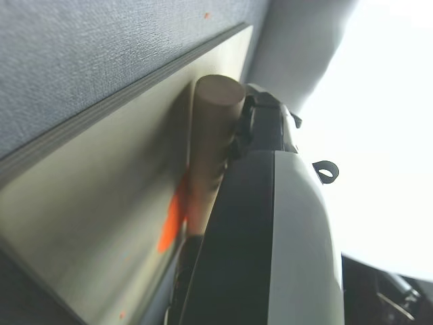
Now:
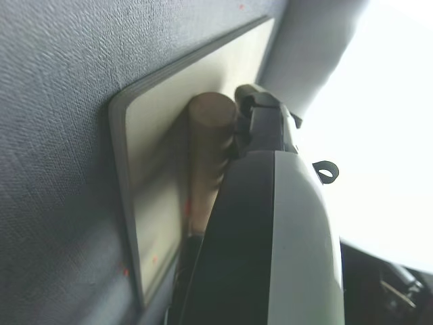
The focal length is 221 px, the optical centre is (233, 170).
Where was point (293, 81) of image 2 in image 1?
[278, 90]
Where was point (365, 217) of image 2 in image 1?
[359, 227]
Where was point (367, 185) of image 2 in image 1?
[360, 195]
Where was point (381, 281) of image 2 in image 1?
[378, 293]
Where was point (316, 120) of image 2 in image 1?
[305, 130]
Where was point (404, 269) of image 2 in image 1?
[400, 277]
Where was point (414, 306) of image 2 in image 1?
[412, 318]
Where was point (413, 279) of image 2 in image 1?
[409, 287]
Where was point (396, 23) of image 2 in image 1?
[387, 26]
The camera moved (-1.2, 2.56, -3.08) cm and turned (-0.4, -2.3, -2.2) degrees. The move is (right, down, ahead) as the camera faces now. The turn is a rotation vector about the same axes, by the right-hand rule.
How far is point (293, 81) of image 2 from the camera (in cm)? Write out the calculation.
Same point in image 1: (278, 90)
Lens distortion: small
Corrected for the turn = (278, 90) rotated by (0.4, 2.3, 2.2) degrees = (291, 89)
Shift in y = 89 - 81 = 8 px, too small to triangulate
Depth by eye ≈ 37.0 cm
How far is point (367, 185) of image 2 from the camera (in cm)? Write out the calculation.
Same point in image 1: (360, 195)
Lens distortion: small
Corrected for the turn = (360, 195) rotated by (0.4, 2.3, 2.2) degrees = (371, 199)
Shift in y = 199 - 185 = 14 px
Pixels from centre = 199 - 170 = 29 px
Depth = (focal length · move down - pixels from centre · move ahead) / shift = (221 · 2.56 - 29 · (-3.08)) / 14 = (565.76 - (-89.32)) / 14 = 655.08 / 14 = 46.8 cm
